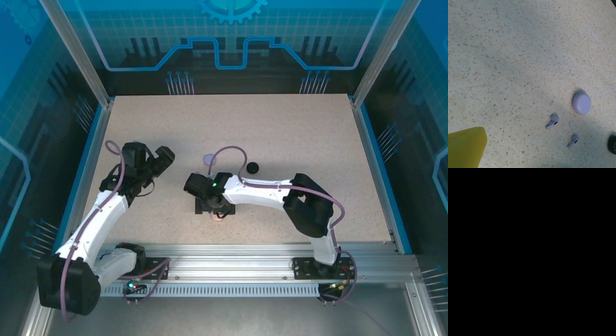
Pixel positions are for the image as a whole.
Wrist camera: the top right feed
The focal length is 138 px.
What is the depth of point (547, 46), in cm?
28.5
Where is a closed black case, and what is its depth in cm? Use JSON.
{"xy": [614, 144], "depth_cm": 35.8}
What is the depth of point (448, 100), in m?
0.183
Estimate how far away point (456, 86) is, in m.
0.190
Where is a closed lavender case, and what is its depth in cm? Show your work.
Pixel: (582, 102)
Endpoints: (581, 92), (581, 114)
Span in the image = 114 − 92 = 22 px
Real span ≈ 5.0 cm
Distance = focal length × real span / span in the image = 138 × 5.0 / 22 = 31.4 cm
